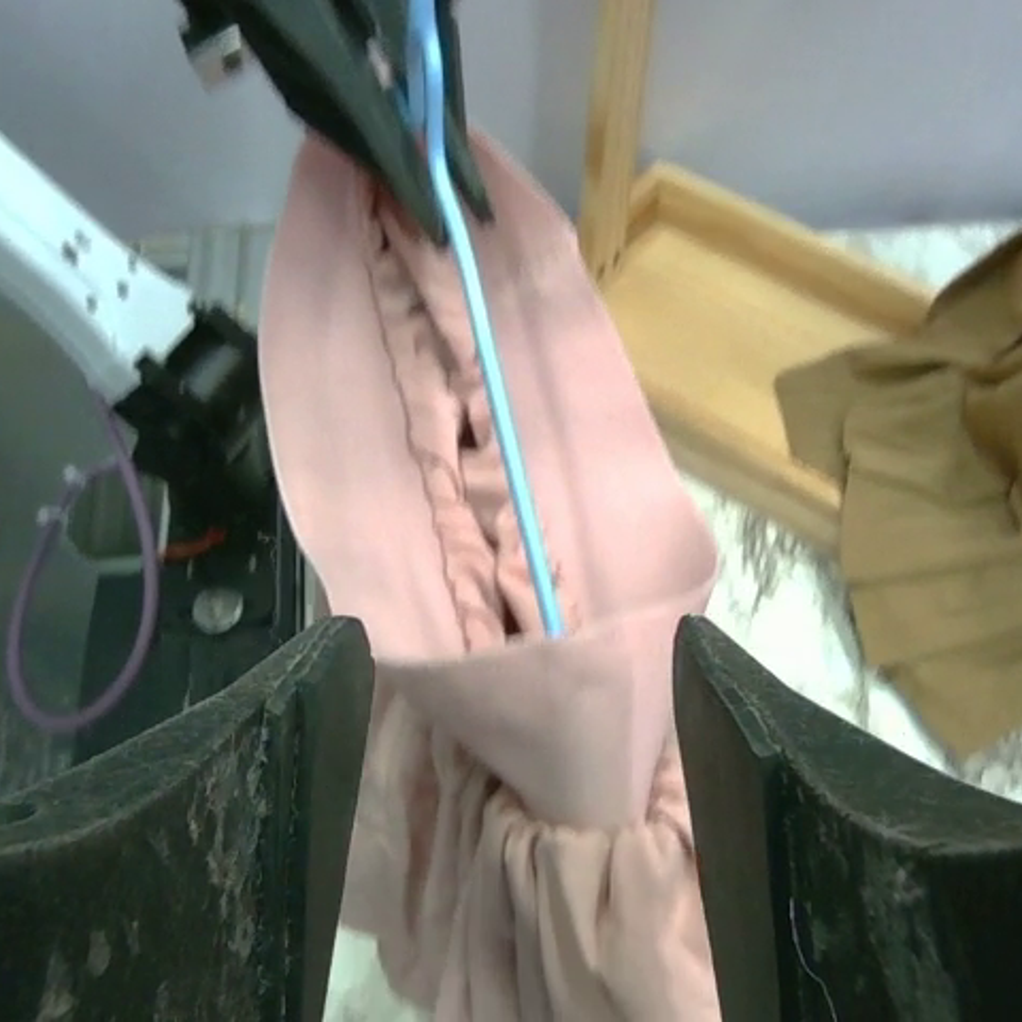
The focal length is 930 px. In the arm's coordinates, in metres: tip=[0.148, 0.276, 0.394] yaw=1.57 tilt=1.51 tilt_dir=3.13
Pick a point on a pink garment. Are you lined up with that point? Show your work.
Pink garment: at (518, 739)
Spot straight below the gripper: (513, 734)
Offset right in the image ≈ 0.001 m
Offset up in the image ≈ 0.000 m
Image right, in the arm's axes = (cos(yaw), sin(yaw)) = (cos(1.57), sin(1.57)) = (0.001, 1.000)
Image up, in the arm's axes = (-sin(yaw), cos(yaw)) = (-1.000, 0.001)
Move = offset right × image right + offset up × image up = 0.001 × (0.001, 1.000) + 0.000 × (-1.000, 0.001) = (0.000, 0.001) m
Target = tip + move = (0.148, 0.276) + (0.000, 0.001) = (0.148, 0.277) m
Length of the move = √(0.000² + 0.001²) = 0.001 m
Lined up (within 0.02 m)? 0.001 < 0.02, so yes
